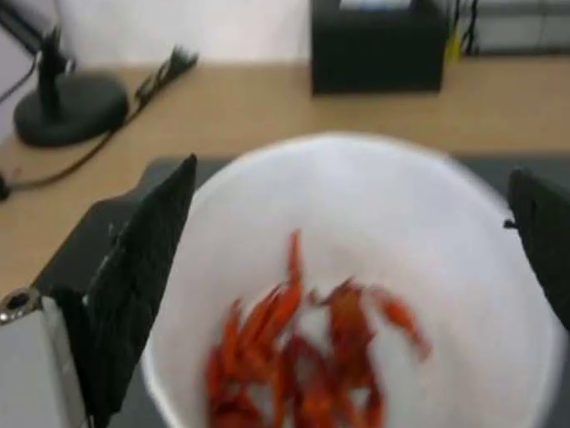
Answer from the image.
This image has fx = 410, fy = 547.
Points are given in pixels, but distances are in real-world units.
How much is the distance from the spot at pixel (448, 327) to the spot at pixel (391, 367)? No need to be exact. Somewhere around 5 centimeters.
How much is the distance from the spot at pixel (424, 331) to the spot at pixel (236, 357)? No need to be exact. Somewhere around 14 centimeters.
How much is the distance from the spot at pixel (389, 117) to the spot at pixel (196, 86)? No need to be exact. Somewhere around 31 centimeters.
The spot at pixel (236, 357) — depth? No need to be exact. Somewhere near 30 centimeters.
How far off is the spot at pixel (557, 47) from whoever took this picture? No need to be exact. That's 272 centimeters.
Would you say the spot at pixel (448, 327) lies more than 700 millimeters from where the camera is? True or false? false
